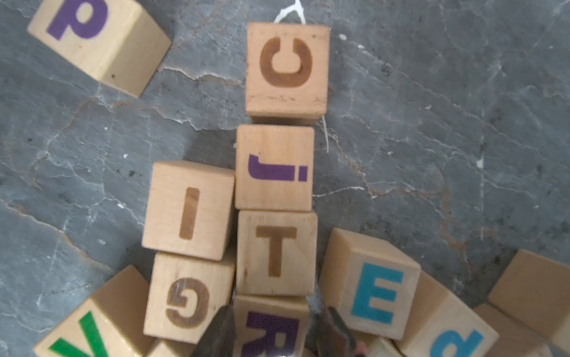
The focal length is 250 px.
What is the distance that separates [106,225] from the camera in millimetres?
121

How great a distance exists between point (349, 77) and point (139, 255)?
128mm

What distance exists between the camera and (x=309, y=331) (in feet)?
0.42

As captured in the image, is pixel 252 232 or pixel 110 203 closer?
pixel 252 232

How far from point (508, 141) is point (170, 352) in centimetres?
17.4

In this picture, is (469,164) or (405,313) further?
(469,164)

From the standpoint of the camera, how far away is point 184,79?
0.381 ft

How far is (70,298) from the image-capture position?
12.4 centimetres

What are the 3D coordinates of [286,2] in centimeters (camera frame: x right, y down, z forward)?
(0.0, -7.5, 11.5)

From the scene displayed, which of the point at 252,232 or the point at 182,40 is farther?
the point at 182,40

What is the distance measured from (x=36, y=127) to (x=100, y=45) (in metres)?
0.06

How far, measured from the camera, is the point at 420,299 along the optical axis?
108 millimetres

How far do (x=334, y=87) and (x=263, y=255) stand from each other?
0.255 ft

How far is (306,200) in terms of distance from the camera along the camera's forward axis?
94mm

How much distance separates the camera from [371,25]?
4.63 inches

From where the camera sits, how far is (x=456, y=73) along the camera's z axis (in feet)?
0.40

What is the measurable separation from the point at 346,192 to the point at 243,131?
0.06m

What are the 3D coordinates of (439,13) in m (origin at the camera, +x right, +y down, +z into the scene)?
(0.073, -0.072, 0.118)

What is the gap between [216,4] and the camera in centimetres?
11.4

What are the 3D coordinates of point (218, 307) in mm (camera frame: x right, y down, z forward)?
(-25, 44, 95)

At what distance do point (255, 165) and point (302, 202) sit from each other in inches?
0.85
